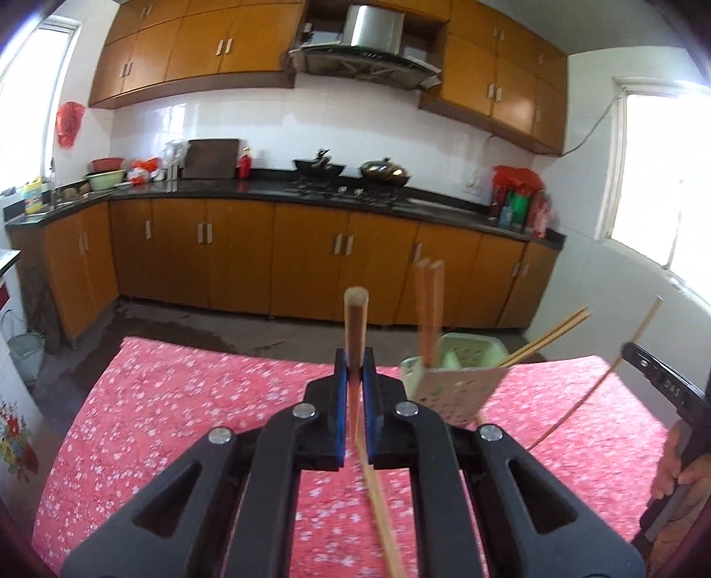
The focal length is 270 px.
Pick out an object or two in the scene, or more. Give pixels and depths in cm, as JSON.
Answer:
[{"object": "pale green perforated utensil holder", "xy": [457, 387], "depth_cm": 27.7}, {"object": "cloth", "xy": [332, 511], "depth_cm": 21.7}, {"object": "counter", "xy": [177, 400], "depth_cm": 29.6}]

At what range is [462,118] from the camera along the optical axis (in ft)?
4.889

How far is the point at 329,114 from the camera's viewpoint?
1511 mm

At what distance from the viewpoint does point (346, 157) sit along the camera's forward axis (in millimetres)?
1651

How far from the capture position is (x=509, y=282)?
5.140 feet

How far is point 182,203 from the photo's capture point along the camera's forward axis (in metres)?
1.154

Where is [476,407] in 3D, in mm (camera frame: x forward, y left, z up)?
(310, -162, -155)

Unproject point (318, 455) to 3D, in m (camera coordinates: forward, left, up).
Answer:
(0.064, 0.010, -0.044)

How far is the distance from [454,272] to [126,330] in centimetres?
194.6

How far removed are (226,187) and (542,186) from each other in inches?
84.06

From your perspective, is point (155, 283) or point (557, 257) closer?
point (155, 283)

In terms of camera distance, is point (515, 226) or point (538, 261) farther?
point (515, 226)

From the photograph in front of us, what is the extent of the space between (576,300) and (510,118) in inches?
49.00

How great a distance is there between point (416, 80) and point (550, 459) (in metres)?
1.804

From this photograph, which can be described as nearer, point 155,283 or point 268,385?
point 268,385

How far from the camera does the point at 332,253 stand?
1375 mm

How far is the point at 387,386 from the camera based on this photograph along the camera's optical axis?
0.094 metres

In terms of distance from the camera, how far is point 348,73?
1.286m
